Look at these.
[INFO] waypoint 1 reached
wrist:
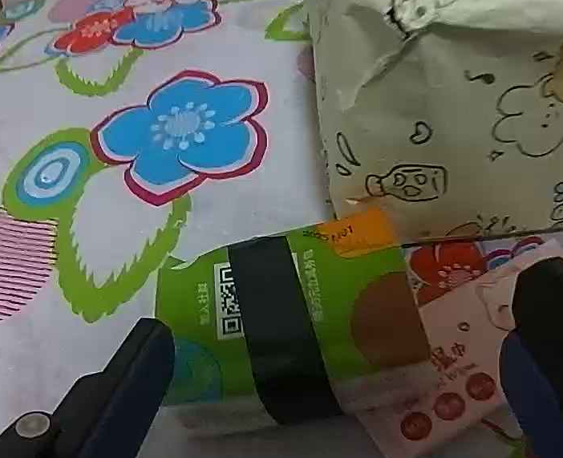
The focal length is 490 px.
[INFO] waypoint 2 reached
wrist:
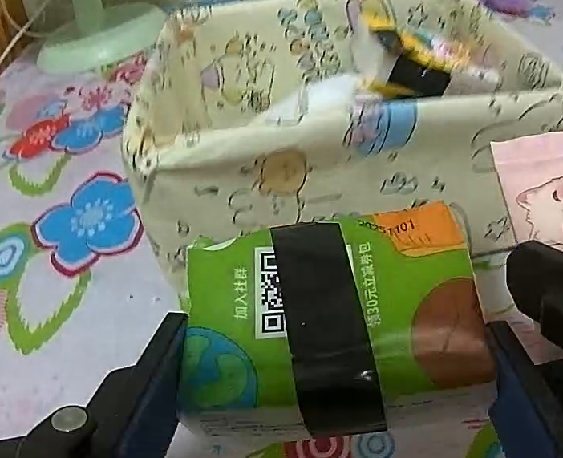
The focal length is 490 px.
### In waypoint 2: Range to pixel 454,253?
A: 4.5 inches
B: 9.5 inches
A

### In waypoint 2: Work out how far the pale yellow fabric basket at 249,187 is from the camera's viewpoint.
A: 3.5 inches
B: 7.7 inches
B

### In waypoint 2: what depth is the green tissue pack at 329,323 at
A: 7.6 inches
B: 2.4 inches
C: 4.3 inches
C

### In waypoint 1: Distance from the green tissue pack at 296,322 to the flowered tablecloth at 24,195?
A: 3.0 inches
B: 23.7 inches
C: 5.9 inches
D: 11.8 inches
C

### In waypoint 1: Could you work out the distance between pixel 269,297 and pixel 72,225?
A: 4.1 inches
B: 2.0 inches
A

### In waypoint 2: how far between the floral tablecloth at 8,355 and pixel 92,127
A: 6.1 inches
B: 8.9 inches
B

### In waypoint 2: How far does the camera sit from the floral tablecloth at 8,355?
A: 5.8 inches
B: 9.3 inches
B

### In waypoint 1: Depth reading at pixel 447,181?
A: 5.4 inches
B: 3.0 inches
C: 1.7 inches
A

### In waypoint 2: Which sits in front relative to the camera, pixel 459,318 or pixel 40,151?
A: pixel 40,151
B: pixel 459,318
B

